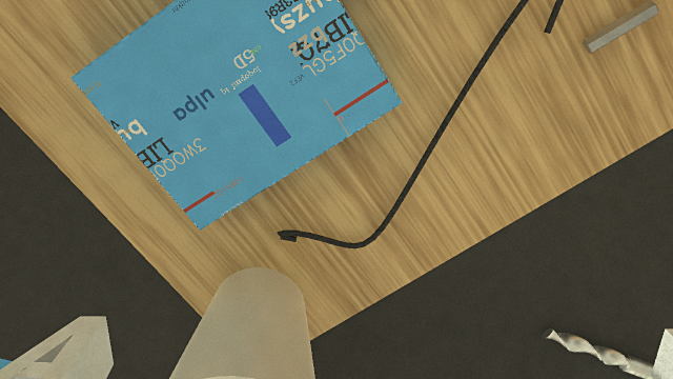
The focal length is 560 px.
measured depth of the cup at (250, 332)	26 centimeters
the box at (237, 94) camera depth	27 centimeters
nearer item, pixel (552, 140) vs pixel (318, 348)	Pixel (552, 140)
